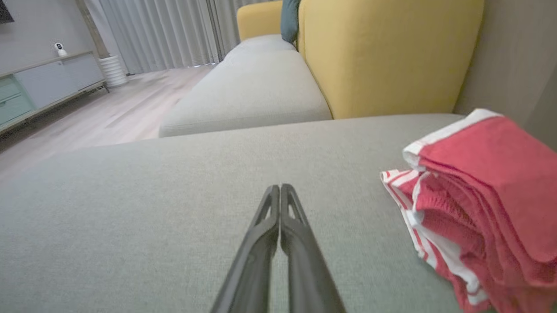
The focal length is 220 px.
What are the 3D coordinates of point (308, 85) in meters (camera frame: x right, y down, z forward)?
(0.108, -0.254, 0.811)

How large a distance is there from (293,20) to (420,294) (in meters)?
1.842

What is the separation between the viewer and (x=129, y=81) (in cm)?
323.9

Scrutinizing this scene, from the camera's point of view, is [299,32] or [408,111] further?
[299,32]

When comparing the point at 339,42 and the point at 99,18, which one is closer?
the point at 339,42

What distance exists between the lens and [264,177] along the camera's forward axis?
1.038 ft

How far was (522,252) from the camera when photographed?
0.440 ft

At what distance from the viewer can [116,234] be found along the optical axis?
0.262 meters

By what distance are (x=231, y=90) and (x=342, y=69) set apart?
0.392 m

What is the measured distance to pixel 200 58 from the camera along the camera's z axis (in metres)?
3.636

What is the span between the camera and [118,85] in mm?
3065

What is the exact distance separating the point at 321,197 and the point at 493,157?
0.166 metres

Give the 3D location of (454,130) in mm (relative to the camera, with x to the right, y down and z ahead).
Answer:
(166, -24, 205)

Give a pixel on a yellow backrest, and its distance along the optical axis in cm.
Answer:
[384, 54], 51.9 cm

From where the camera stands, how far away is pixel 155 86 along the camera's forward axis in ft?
9.007

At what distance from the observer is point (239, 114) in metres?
0.672

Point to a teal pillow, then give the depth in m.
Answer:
[288,16], 1.680 m

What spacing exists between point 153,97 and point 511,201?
268.6cm

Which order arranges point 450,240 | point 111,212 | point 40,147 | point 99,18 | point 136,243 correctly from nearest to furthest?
1. point 450,240
2. point 136,243
3. point 111,212
4. point 40,147
5. point 99,18

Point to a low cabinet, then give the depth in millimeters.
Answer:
(37, 85), 1899 millimeters
